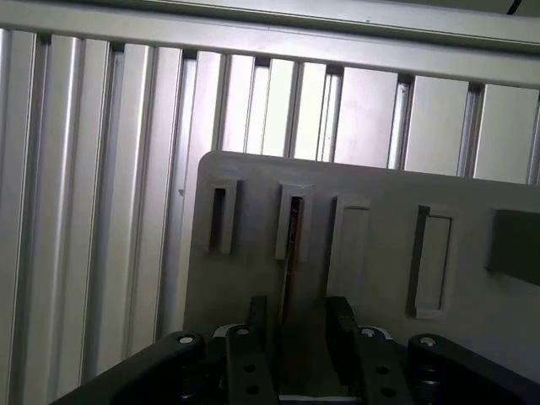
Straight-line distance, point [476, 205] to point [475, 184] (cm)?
around 1.1 centimetres
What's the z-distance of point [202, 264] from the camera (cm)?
around 17.6 centimetres
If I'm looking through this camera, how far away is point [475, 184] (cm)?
around 17.5 centimetres
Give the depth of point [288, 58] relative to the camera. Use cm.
around 18.0 centimetres
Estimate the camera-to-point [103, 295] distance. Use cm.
around 18.5 centimetres
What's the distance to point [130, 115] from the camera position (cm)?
around 18.1 centimetres
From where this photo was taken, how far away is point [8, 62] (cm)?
around 17.9 centimetres
